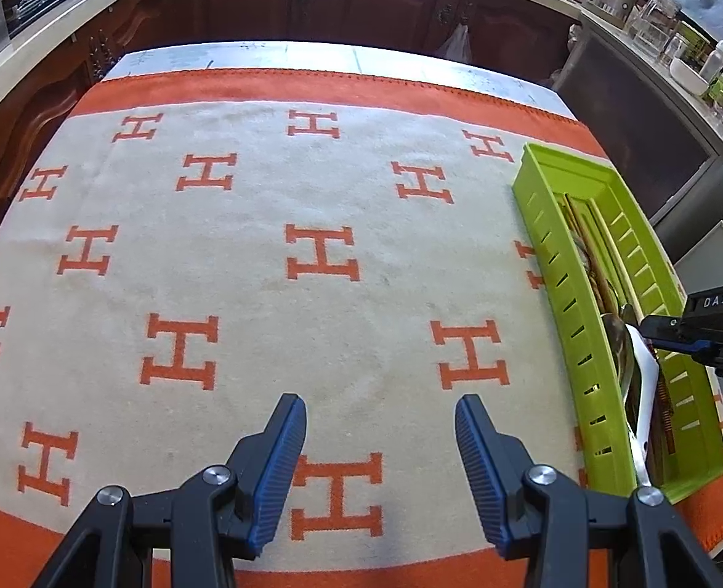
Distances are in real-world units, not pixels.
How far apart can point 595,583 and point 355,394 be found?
0.20 meters

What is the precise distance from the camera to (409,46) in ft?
2.79

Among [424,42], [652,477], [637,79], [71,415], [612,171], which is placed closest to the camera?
[71,415]

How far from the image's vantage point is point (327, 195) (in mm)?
274

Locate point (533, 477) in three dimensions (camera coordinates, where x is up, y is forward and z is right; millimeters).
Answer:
(-41, 71, 38)

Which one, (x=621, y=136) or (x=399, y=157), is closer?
(x=399, y=157)

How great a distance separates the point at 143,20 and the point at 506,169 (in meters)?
0.77

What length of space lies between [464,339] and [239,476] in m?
0.18

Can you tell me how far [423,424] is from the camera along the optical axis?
197 millimetres

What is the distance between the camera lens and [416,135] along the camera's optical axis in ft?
1.09

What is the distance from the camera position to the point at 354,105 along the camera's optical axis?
0.35 m

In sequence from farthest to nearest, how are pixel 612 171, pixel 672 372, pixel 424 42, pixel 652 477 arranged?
pixel 424 42, pixel 612 171, pixel 672 372, pixel 652 477

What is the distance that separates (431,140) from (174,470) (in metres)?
0.33

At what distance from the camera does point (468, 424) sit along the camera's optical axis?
9.9 centimetres

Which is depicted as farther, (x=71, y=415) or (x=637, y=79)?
(x=637, y=79)

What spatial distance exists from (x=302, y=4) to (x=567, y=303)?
0.91 metres

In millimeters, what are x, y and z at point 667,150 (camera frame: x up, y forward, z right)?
(307, 557, 635)

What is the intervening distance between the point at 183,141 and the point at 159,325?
0.578ft

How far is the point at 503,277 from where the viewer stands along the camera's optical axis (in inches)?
10.21

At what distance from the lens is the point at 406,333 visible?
22.5 cm

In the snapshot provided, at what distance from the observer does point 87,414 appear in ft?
0.55

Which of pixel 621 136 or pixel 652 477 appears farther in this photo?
pixel 621 136

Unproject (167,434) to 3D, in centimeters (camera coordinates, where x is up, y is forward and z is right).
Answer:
(-7.3, 17.2, -10.4)
